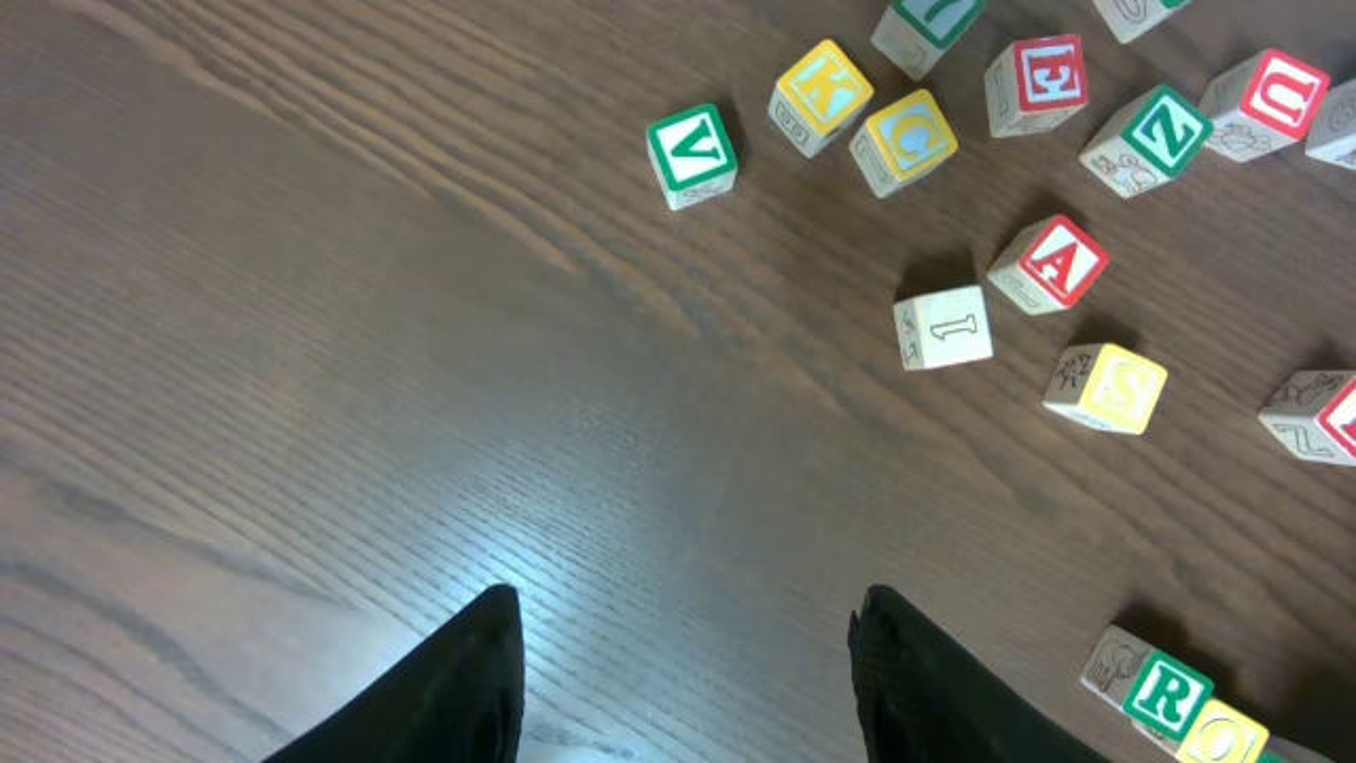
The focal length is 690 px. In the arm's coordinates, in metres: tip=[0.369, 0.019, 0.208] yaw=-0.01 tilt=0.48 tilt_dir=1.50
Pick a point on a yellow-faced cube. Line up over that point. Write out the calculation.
Yellow-faced cube: at (1109, 382)
Spot straight below the gripper: (665, 468)
Offset right in the picture ≈ 0.182 m
Offset up in the picture ≈ 0.039 m
Picture right, in the arm's axes = (cos(yaw), sin(yaw)) = (cos(-0.01), sin(-0.01)) = (1.000, -0.010)
Picture up, in the arm's axes = (-sin(yaw), cos(yaw)) = (0.010, 1.000)
Move = offset right × picture right + offset up × picture up = 0.182 × (1.000, -0.010) + 0.039 × (0.010, 1.000) = (0.182, 0.037) m
Goal = tip + move = (0.369, 0.019) + (0.182, 0.037) = (0.551, 0.056) m
Distance to move = √(0.182² + 0.037²) = 0.186 m
Lined up to begin with (within 0.02 m)? 0.186 ≥ 0.02, so no
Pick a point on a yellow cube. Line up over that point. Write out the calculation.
Yellow cube: at (1236, 730)
Spot straight below the gripper: (665, 468)
Offset right in the picture ≈ 0.236 m
Offset up in the picture ≈ -0.105 m
Picture right, in the arm's axes = (cos(yaw), sin(yaw)) = (cos(-0.01), sin(-0.01)) = (1.000, -0.010)
Picture up, in the arm's axes = (-sin(yaw), cos(yaw)) = (0.010, 1.000)
Move = offset right × picture right + offset up × picture up = 0.236 × (1.000, -0.010) + (-0.105) × (0.010, 1.000) = (0.235, -0.107) m
Goal = tip + move = (0.369, 0.019) + (0.235, -0.107) = (0.604, -0.088) m
Distance to move = √(0.235² + (-0.107)²) = 0.258 m
Lined up to begin with (within 0.02 m)? 0.258 ≥ 0.02, so no
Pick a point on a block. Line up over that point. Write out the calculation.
Block: at (821, 94)
Spot straight below the gripper: (665, 468)
Offset right in the picture ≈ 0.061 m
Offset up in the picture ≈ 0.157 m
Picture right, in the arm's axes = (cos(yaw), sin(yaw)) = (cos(-0.01), sin(-0.01)) = (1.000, -0.010)
Picture up, in the arm's axes = (-sin(yaw), cos(yaw)) = (0.010, 1.000)
Move = offset right × picture right + offset up × picture up = 0.061 × (1.000, -0.010) + 0.157 × (0.010, 1.000) = (0.063, 0.156) m
Goal = tip + move = (0.369, 0.019) + (0.063, 0.156) = (0.432, 0.175) m
Distance to move = √(0.063² + 0.156²) = 0.168 m
Lined up to begin with (within 0.02 m)? 0.168 ≥ 0.02, so no
